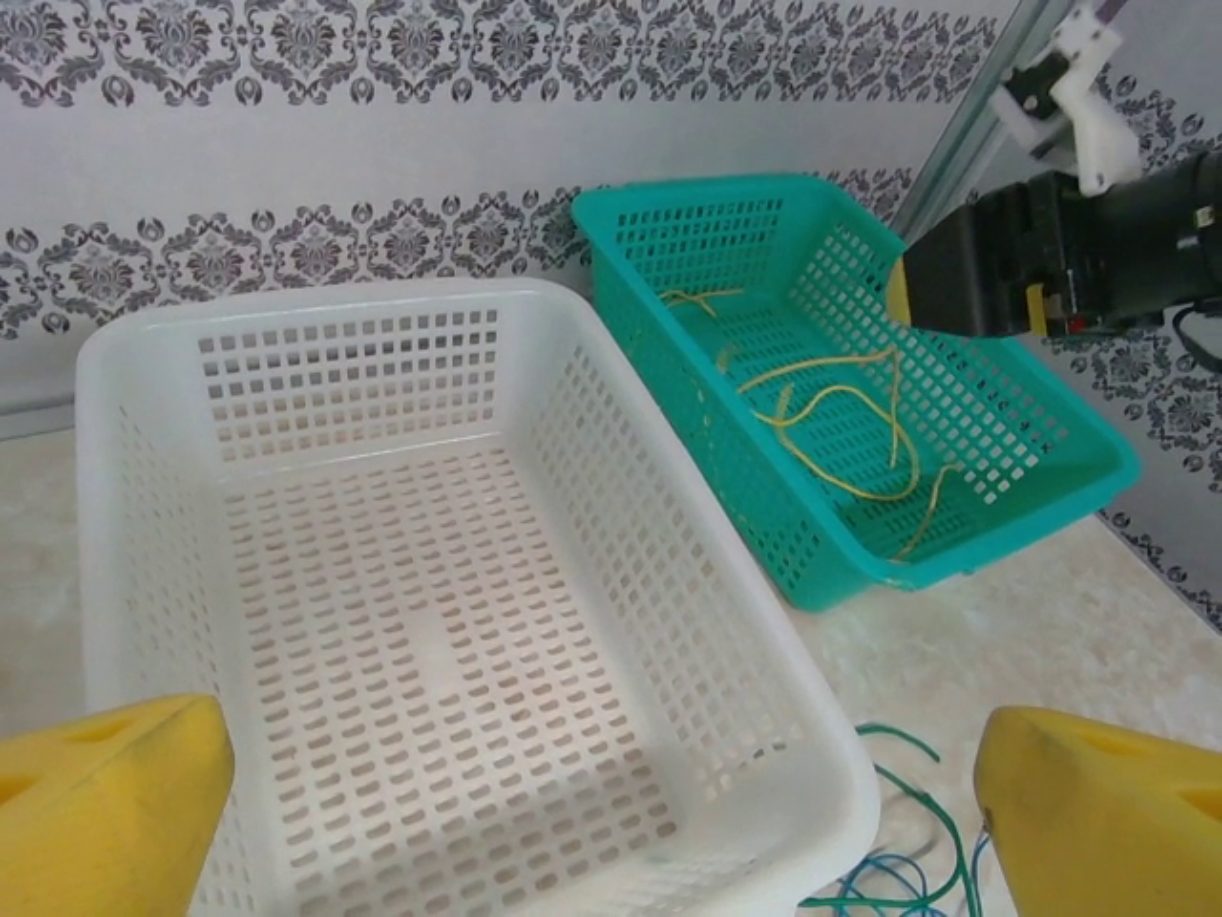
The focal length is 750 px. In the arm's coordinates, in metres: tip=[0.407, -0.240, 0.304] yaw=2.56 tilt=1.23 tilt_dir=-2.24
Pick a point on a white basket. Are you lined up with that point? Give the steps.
White basket: pixel (396, 516)
Going straight down, the gripper lands: below the image
Offset right in the image ~ -0.056 m
Offset up in the image ~ 0.241 m
Image right, in the arm's axes = (cos(yaw), sin(yaw)) = (cos(2.56), sin(2.56)) = (-0.836, 0.549)
Image up, in the arm's axes = (-sin(yaw), cos(yaw)) = (-0.549, -0.836)
Move = offset right * image right + offset up * image up = -0.056 * (-0.836, 0.549) + 0.241 * (-0.549, -0.836) = (-0.085, -0.232) m
Goal = tip + move = (0.407, -0.240) + (-0.085, -0.232) = (0.322, -0.472) m
Distance to move = sqrt((-0.085)**2 + (-0.232)**2) = 0.247 m
Lined up (within 0.02 m)? 0.247 >= 0.02, so no
